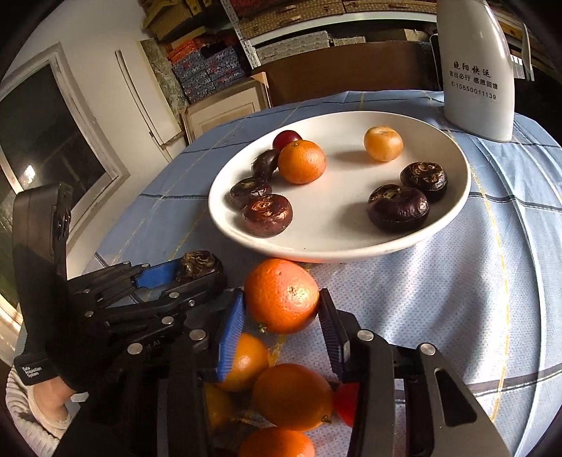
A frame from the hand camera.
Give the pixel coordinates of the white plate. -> <351, 251>
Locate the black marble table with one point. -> I don't see the black marble table anywhere in the frame.
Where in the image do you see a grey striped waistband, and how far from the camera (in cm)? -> I'd need a view that shows the grey striped waistband, and this one doesn't.
